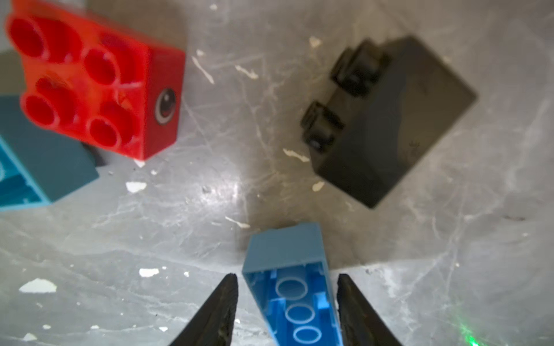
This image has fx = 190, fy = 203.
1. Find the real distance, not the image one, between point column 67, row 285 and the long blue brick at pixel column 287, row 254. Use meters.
0.149 m.
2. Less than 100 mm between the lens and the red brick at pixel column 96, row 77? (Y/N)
Y.
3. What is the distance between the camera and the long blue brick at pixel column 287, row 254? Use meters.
0.073 m.
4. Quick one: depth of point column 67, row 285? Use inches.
4.8 in.
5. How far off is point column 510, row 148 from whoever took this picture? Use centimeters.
7.7 cm.
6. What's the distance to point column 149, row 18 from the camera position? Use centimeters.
6.4 cm.
